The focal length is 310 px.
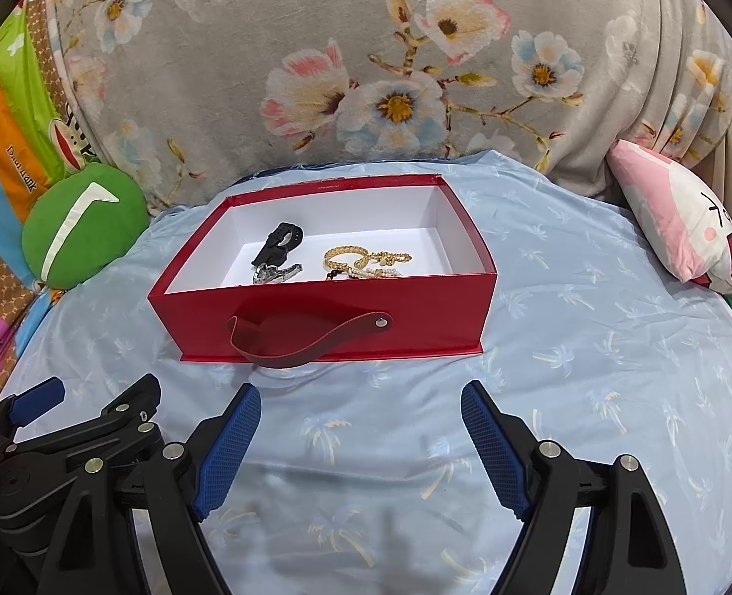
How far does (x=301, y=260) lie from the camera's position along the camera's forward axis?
426 mm

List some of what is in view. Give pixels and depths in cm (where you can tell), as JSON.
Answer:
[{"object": "black watch strap", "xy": [279, 242], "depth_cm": 41.8}, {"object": "gold chain bracelet", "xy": [386, 258]}, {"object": "floral grey blanket", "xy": [360, 74], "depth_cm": 45.0}, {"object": "open red box", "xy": [428, 302], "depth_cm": 24.6}]

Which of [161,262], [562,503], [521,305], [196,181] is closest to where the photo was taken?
[562,503]

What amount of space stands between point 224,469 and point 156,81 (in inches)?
27.21

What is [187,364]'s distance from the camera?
0.971 feet

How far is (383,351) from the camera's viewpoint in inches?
11.32

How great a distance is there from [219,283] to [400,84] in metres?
0.46

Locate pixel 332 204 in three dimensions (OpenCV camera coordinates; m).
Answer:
(-0.049, -0.139, 0.441)

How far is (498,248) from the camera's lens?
419 mm

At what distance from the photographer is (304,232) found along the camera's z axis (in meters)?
0.47

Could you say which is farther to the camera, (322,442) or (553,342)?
(553,342)

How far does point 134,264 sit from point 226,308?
1.375ft

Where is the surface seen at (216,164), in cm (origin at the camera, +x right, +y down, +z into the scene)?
(-32.6, -29.4, 57.4)

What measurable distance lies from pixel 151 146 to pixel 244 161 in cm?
23.6

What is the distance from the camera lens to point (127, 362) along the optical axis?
0.985 ft

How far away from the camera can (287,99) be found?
47.7cm

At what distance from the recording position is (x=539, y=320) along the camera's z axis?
30.6 cm

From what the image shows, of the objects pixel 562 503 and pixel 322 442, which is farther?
pixel 322 442
